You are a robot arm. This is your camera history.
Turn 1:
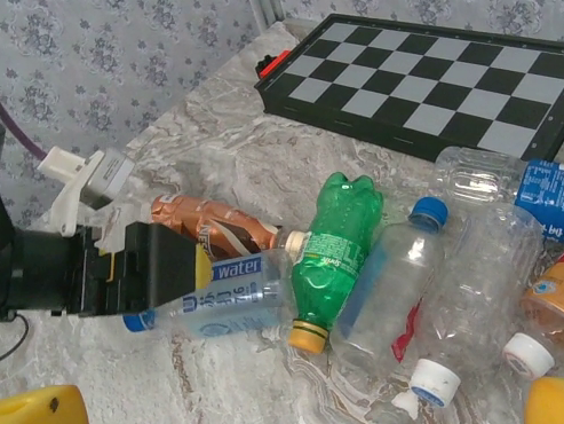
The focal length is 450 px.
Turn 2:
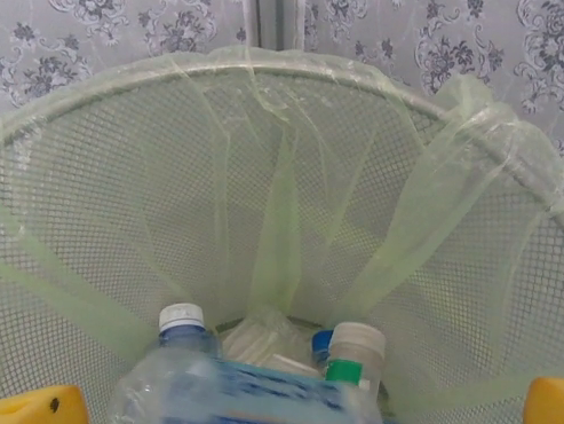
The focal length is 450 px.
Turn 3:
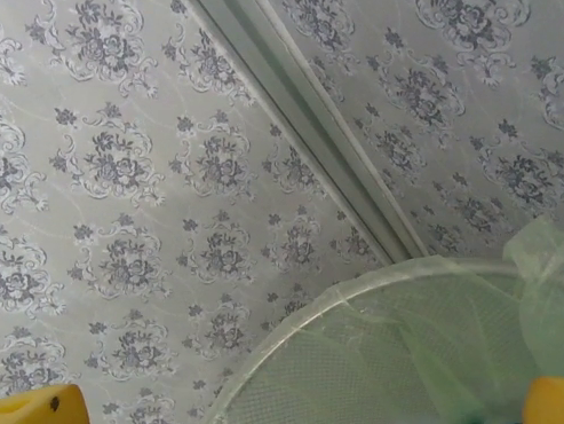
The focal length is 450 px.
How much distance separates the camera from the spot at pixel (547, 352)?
20.8 centimeters.
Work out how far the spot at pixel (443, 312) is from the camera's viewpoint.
22.8 centimeters.
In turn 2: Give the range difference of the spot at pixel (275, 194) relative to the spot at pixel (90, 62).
-11.2 centimeters.
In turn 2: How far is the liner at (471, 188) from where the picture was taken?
18.1 centimeters.
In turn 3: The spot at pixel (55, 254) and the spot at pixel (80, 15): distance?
17.2 centimeters.
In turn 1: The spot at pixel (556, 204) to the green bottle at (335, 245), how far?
17.5 centimeters.
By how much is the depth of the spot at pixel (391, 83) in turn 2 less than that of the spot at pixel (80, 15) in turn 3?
11.8 centimeters.
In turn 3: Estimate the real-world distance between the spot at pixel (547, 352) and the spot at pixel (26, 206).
34.1 centimeters.
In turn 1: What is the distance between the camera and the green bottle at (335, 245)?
36.8 centimeters.
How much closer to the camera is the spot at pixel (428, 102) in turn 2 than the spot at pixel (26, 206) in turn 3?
14.1 centimeters.
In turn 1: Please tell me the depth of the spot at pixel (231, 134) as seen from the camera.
61.0 centimeters.
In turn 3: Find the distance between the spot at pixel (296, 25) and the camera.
32.9 centimeters.
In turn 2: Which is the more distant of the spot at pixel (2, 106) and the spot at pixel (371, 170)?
The spot at pixel (2, 106).
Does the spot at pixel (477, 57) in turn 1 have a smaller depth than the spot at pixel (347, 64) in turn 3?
No.
